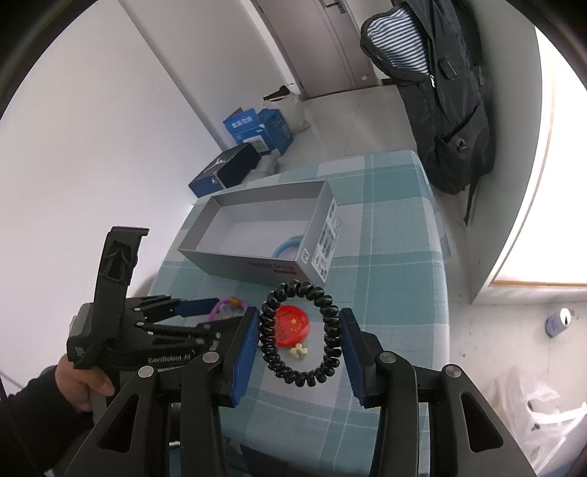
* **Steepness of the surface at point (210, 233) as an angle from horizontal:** 89 deg
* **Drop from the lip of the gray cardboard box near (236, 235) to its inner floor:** 58 mm
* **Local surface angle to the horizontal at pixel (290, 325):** 17 deg
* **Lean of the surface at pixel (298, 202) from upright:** 3 deg
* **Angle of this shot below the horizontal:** 43 deg
